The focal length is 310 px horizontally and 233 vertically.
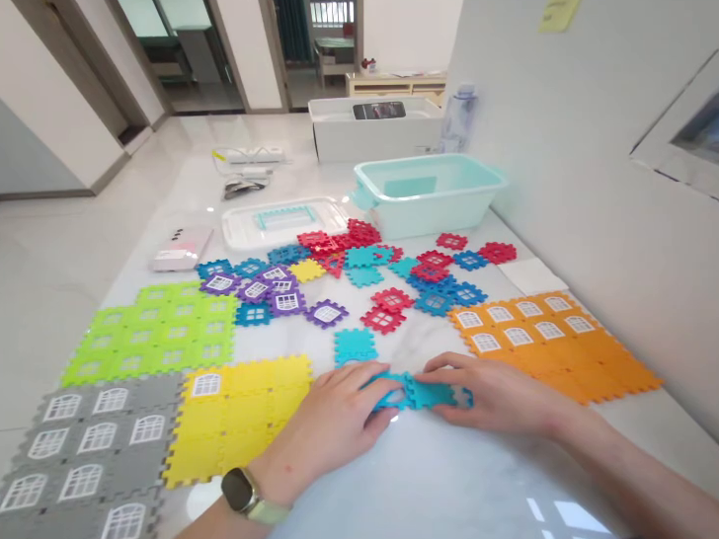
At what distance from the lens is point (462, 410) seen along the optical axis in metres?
0.28

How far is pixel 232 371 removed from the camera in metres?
0.36

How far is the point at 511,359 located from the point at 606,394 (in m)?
0.11

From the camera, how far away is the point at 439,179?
2.164 feet

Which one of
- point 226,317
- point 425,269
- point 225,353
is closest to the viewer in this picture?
point 225,353

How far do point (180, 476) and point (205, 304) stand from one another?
0.27m

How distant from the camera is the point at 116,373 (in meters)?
0.37

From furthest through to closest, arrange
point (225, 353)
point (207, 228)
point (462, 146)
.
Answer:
point (462, 146), point (207, 228), point (225, 353)

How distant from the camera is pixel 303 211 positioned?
2.135 feet

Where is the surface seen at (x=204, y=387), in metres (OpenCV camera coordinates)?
(-0.181, 0.182, 0.347)

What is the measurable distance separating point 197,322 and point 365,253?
0.29 metres

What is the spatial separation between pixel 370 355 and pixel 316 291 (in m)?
0.16

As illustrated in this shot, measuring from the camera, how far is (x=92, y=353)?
39.6 cm

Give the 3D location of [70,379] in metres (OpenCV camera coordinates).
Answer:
(-0.350, 0.177, 0.366)

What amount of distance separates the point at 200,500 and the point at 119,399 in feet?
0.57

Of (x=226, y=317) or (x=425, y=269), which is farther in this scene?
(x=425, y=269)

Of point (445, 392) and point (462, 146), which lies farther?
point (462, 146)

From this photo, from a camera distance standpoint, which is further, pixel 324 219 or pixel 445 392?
pixel 324 219

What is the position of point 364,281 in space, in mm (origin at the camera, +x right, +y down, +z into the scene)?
(9, 26, 487)

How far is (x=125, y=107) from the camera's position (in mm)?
2757

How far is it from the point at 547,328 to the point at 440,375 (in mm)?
202

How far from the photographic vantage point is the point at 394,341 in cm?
39.4

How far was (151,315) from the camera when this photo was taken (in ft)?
1.46
